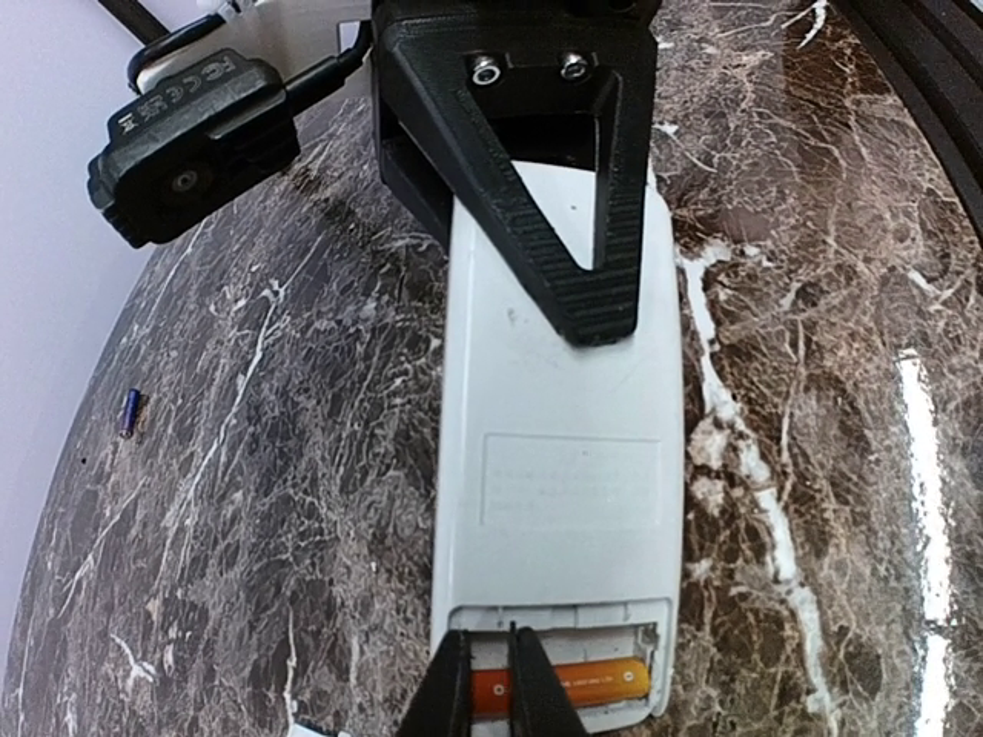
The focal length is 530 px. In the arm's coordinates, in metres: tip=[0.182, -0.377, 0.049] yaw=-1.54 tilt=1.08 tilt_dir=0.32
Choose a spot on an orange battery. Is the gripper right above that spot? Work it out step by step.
Orange battery: at (605, 682)
Where the gripper would land: (570, 654)
Error right in the image ≈ 0.017 m
Error up in the image ≈ -0.008 m
Image right, in the arm's axes = (cos(yaw), sin(yaw)) = (cos(-1.54), sin(-1.54)) = (0.031, -1.000)
Image up, in the arm's axes = (-sin(yaw), cos(yaw)) = (1.000, 0.031)
Move = error right × image right + error up × image up = 0.017 × (0.031, -1.000) + (-0.008) × (1.000, 0.031) = (-0.007, -0.017) m
New position = tip + move = (0.182, -0.377) + (-0.007, -0.017) = (0.175, -0.394) m
Distance to move = √((-0.007)² + (-0.017)²) = 0.018 m
Lined up (within 0.02 m)? 0.018 < 0.02, so yes
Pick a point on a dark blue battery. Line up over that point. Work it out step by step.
Dark blue battery: at (131, 410)
Where the gripper would land: (570, 654)
Error right in the image ≈ -0.329 m
Error up in the image ≈ 0.162 m
Image right, in the arm's axes = (cos(yaw), sin(yaw)) = (cos(-1.54), sin(-1.54)) = (0.031, -1.000)
Image up, in the arm's axes = (-sin(yaw), cos(yaw)) = (1.000, 0.031)
Move = error right × image right + error up × image up = -0.329 × (0.031, -1.000) + 0.162 × (1.000, 0.031) = (0.152, 0.334) m
New position = tip + move = (0.182, -0.377) + (0.152, 0.334) = (0.334, -0.043) m
Distance to move = √(0.152² + 0.334²) = 0.367 m
Lined up already (within 0.02 m)? 0.367 ≥ 0.02, so no
